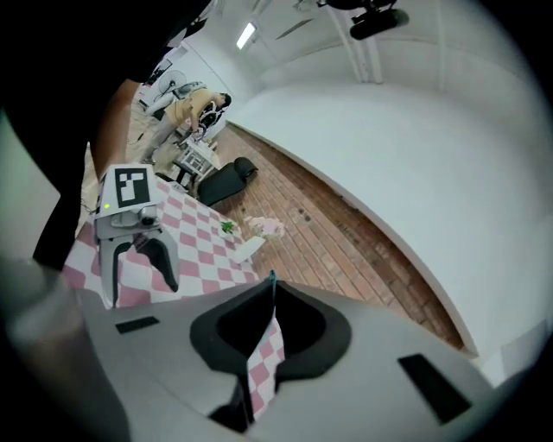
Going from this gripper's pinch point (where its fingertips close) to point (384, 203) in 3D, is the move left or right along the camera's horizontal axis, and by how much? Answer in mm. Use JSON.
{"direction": "right", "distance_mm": 456}

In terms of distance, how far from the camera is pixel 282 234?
2.278 ft

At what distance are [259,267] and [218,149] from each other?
2.669 m

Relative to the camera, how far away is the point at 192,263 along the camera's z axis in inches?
17.16

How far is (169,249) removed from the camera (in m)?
0.180

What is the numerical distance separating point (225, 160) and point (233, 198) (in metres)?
1.064

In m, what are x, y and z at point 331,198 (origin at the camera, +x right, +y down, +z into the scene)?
(0.322, -0.113, 0.741)

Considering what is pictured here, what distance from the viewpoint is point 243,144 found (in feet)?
5.945

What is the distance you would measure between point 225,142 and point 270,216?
241.3 cm

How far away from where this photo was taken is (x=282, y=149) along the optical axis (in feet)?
3.432

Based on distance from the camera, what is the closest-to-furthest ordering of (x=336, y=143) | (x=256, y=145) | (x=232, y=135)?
(x=336, y=143) → (x=256, y=145) → (x=232, y=135)

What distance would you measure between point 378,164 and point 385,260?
46.6 centimetres

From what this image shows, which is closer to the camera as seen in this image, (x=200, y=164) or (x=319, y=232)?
(x=319, y=232)

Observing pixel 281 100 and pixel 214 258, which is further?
pixel 281 100

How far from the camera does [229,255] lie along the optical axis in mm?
673

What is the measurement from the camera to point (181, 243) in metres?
0.453

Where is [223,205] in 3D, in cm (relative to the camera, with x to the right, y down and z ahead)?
(-57.2, -13.5, 130.5)

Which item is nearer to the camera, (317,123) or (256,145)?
(317,123)

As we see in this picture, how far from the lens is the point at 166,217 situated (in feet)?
1.506

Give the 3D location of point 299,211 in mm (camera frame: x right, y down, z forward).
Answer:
(139, -38, 818)

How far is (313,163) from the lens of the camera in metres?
0.746

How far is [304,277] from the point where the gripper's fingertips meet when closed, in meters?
0.602

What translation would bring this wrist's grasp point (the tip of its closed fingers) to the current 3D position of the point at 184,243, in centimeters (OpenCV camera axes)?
(-38.0, 5.2, 36.2)

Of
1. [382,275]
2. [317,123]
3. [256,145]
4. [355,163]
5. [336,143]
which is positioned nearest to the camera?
[382,275]

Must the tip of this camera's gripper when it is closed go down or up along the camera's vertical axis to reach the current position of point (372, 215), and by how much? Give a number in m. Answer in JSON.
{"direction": "up", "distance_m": 0.064}

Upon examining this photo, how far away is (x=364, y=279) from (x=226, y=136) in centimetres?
338.3

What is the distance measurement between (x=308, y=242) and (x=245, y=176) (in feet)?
2.666
